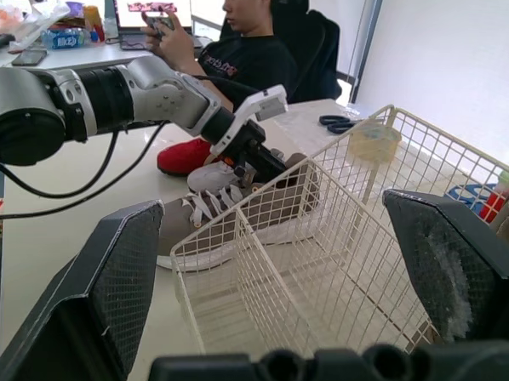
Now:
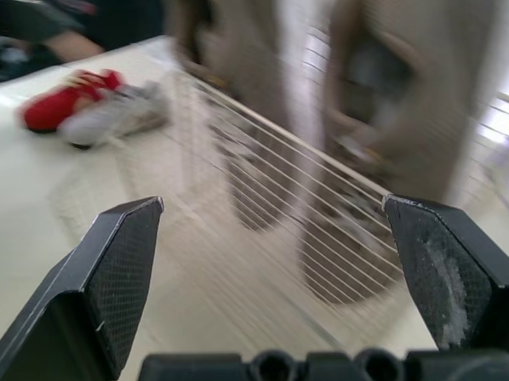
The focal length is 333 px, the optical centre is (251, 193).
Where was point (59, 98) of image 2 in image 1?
[195, 149]
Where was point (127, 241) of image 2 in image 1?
on the gripper
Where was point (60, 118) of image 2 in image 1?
[190, 167]
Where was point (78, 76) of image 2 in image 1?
hidden
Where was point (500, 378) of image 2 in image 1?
on the gripper
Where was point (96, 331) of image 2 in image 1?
on the gripper
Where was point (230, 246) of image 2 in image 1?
[318, 336]
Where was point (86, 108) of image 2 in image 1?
[215, 163]
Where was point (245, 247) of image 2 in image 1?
[334, 343]
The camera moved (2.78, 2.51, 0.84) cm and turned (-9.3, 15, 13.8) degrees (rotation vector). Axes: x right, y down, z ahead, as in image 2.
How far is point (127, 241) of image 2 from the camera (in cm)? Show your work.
Same point in image 1: it moves with the camera, so can't triangulate
Estimated depth ≈ 7.6 cm
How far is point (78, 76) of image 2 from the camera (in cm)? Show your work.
Same point in image 1: hidden, so can't triangulate
Estimated depth ≈ 51.8 cm
